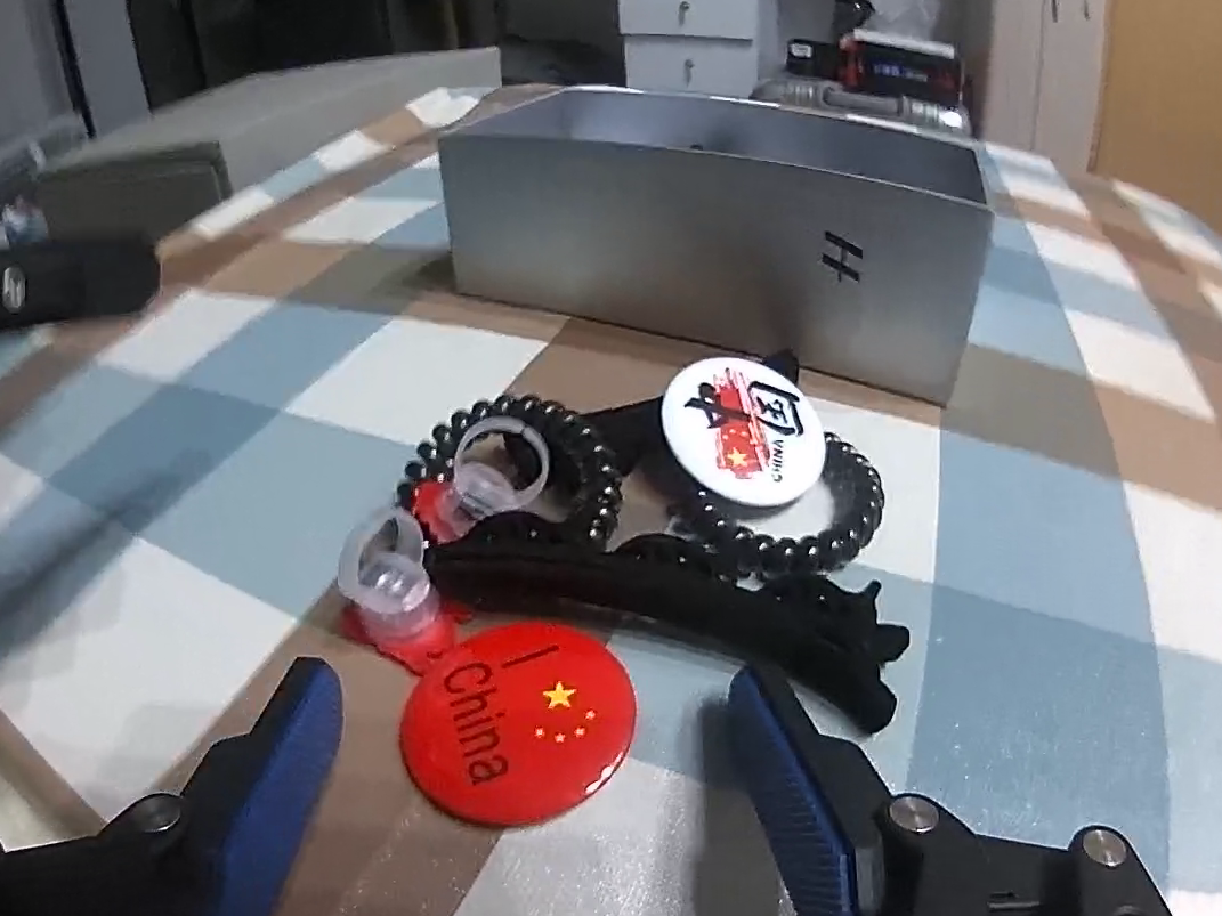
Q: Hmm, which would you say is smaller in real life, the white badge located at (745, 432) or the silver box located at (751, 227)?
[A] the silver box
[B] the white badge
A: [B]
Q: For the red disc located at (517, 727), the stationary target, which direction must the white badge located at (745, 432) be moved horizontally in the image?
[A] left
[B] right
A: [A]
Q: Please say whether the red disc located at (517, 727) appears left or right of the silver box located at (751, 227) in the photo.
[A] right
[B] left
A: [B]
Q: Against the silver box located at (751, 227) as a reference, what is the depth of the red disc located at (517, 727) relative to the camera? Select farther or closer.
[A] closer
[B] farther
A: [A]
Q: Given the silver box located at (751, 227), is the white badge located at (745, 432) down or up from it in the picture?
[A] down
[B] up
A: [A]
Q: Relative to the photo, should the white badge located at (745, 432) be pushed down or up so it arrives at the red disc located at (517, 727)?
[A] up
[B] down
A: [B]
